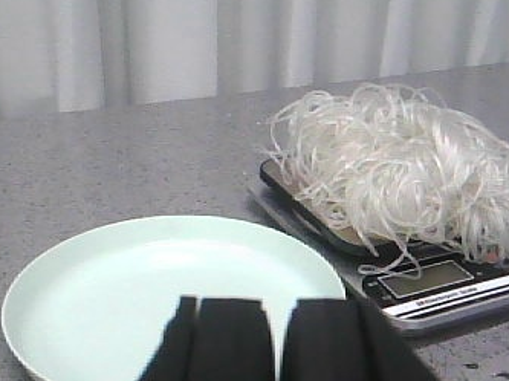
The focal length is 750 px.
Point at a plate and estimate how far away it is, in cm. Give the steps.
Pixel: (87, 309)
Endpoints: (9, 348), (326, 260)
Span in pixels = sqrt((326 - 9)^2 + (348 - 260)^2) = 329 px
Real span: about 18.3 cm
Distance from the camera = focal length * real span / span in pixels = 750 * 18.3 / 329 = 41.7 cm
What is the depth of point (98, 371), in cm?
37.6
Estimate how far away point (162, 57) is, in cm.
79.0
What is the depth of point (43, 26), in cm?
72.6
